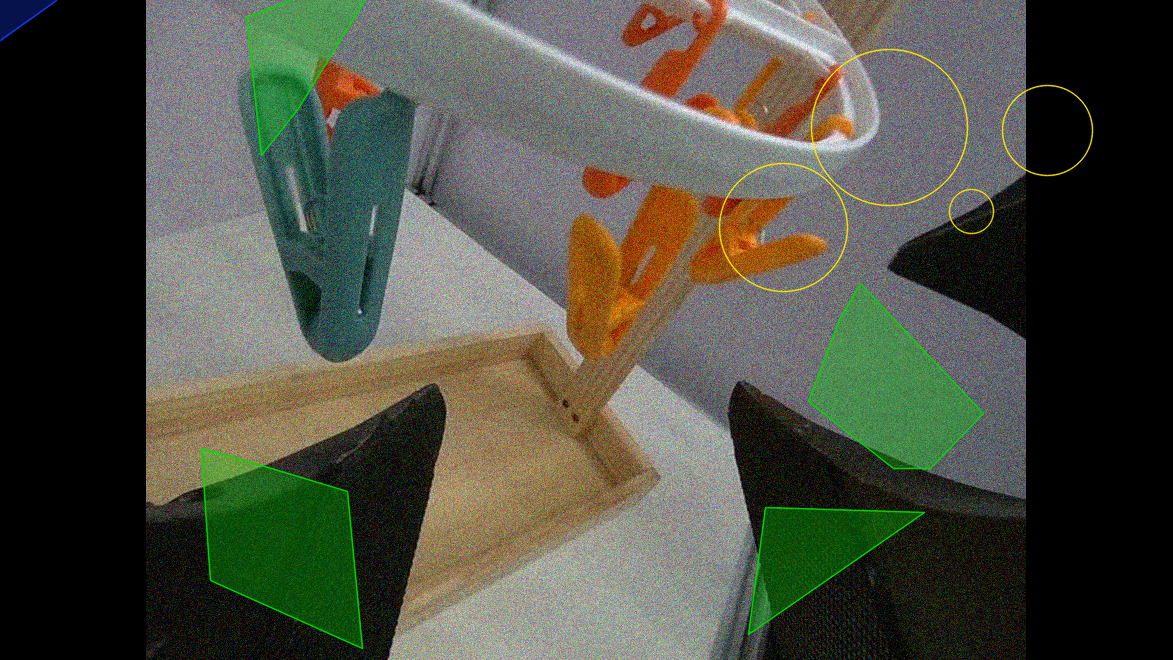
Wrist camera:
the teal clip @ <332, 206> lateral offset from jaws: Left by 5 centimeters.
